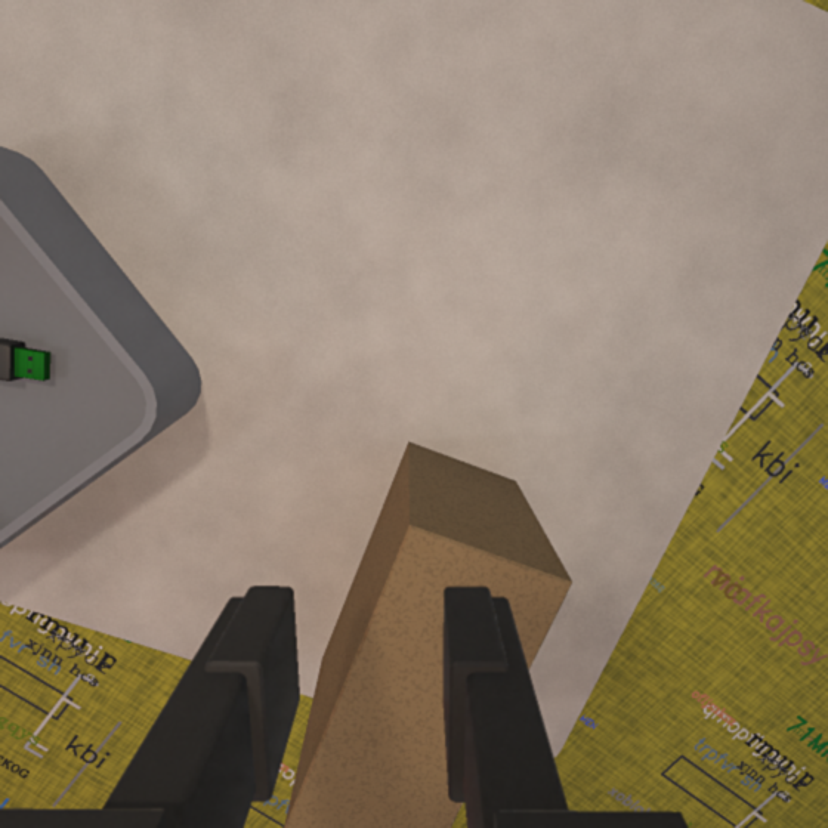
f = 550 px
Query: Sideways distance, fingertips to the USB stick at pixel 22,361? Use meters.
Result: Just about 0.153 m to the left.
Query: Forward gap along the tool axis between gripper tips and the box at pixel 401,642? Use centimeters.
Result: The box at pixel 401,642: 5.1 cm.
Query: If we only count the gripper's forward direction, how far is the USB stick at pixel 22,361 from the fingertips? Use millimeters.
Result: About 126 mm.
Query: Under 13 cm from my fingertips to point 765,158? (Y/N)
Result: N.
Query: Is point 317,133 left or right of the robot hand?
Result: Hmm, left.
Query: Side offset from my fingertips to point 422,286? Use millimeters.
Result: 11 mm to the right, approximately.
